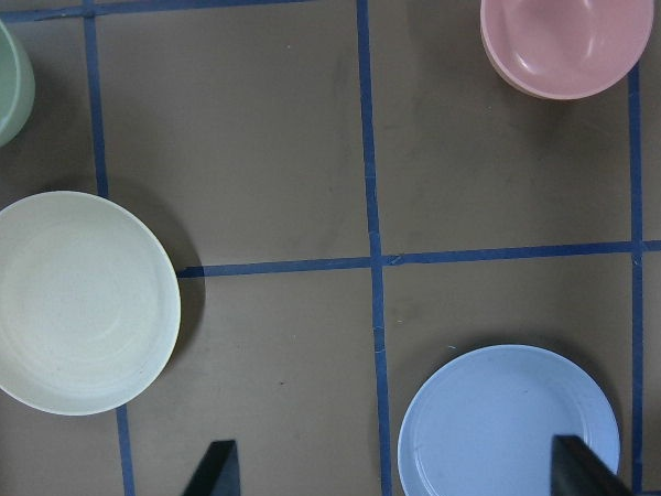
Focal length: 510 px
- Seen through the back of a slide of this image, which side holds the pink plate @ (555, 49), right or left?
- left
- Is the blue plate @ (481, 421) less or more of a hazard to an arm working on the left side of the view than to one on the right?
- less
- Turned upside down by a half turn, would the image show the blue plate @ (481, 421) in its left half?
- yes
